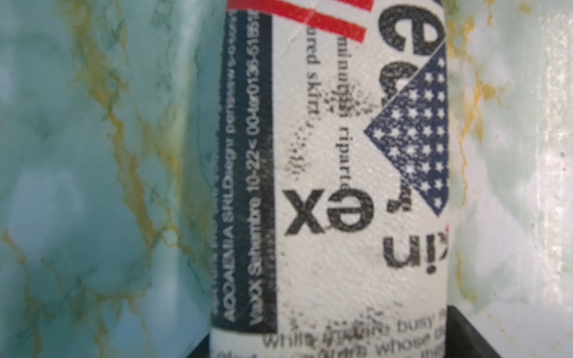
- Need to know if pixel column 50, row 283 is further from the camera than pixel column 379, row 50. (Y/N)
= Y.
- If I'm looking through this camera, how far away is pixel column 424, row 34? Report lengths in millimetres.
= 65
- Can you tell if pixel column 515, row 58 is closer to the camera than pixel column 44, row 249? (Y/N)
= Y.
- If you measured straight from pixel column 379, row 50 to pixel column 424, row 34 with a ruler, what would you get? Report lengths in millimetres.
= 13
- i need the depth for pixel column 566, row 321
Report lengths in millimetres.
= 85
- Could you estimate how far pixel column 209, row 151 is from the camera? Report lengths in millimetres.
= 112
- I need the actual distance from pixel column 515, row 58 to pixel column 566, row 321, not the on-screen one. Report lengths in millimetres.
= 91
